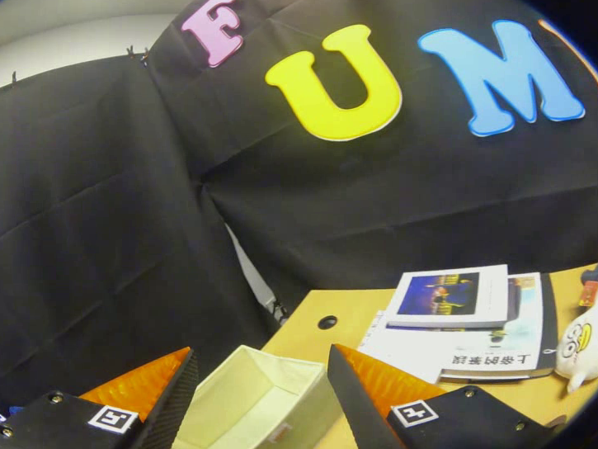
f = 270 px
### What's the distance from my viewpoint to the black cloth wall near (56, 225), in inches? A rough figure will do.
24 in

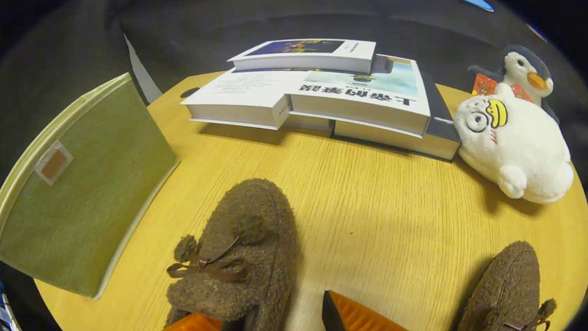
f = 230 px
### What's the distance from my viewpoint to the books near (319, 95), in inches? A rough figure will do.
10 in

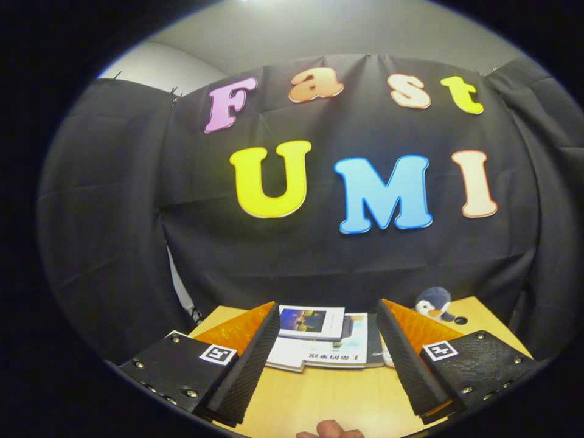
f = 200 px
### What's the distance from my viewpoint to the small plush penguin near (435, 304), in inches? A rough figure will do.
14 in

